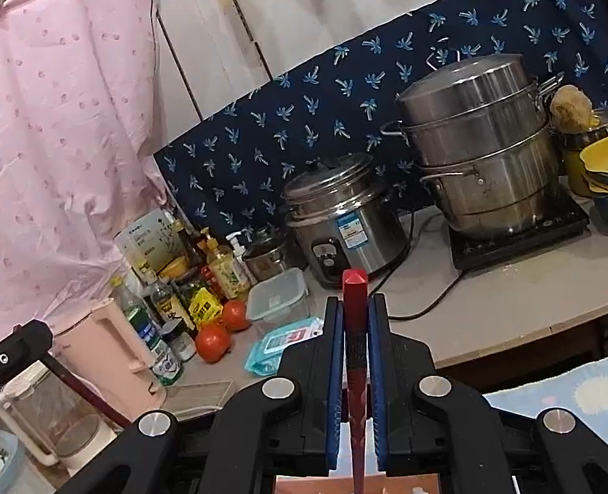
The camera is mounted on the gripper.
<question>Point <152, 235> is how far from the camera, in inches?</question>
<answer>47.3 inches</answer>
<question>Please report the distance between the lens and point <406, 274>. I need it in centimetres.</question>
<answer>85.3 centimetres</answer>
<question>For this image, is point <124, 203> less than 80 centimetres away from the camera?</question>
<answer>No</answer>
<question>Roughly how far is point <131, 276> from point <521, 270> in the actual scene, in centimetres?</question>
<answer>102.7 centimetres</answer>
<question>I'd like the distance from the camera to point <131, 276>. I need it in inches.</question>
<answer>44.2 inches</answer>
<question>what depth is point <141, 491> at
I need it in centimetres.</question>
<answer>5.2 centimetres</answer>
